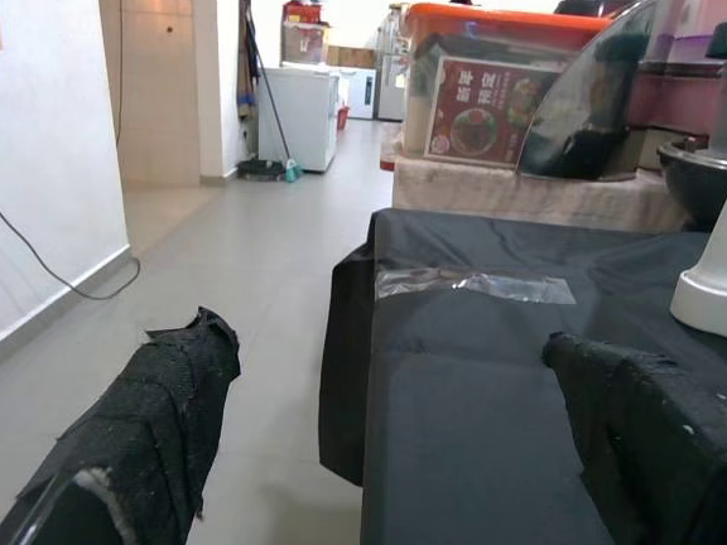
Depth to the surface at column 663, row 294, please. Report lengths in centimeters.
48 cm
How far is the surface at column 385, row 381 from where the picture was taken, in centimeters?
32 cm
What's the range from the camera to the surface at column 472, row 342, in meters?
0.37 m
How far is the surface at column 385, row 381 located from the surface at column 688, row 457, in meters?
0.26 m
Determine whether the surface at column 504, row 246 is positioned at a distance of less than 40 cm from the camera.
no
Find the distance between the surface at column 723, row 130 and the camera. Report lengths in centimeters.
81 cm
